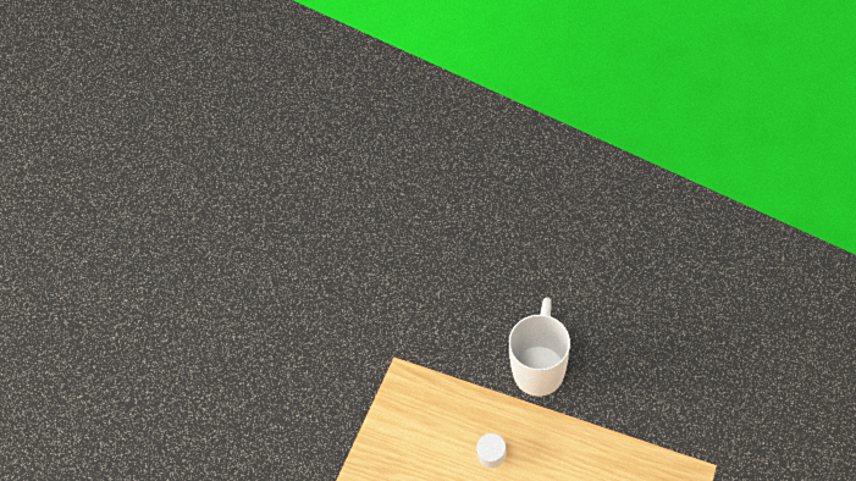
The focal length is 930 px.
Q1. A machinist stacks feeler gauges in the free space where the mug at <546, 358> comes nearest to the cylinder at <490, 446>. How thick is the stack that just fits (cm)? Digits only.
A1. 7.0

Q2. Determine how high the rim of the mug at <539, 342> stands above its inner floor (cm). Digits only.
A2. 8.1

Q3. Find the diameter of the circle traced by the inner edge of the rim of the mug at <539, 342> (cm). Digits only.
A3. 6.9

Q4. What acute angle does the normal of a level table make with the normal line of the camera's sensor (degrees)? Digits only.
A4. 32

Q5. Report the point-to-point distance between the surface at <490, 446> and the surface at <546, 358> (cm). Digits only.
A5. 14.0

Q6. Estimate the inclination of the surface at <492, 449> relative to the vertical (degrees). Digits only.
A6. 90

